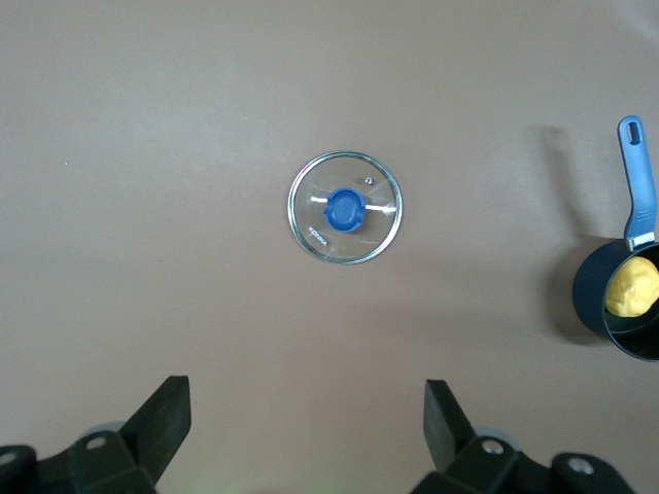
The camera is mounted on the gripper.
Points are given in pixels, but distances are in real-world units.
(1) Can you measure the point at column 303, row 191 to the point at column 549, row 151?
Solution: The vector from the point at column 303, row 191 to the point at column 549, row 151 has a length of 37.6 cm.
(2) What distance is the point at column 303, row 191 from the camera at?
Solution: Relative to the camera, the point at column 303, row 191 sits at a depth of 60.8 cm.
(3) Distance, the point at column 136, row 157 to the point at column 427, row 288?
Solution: The estimated distance from the point at column 427, row 288 to the point at column 136, row 157 is 49.2 cm.
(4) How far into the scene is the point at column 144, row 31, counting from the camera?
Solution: The depth of the point at column 144, row 31 is 57.8 cm.
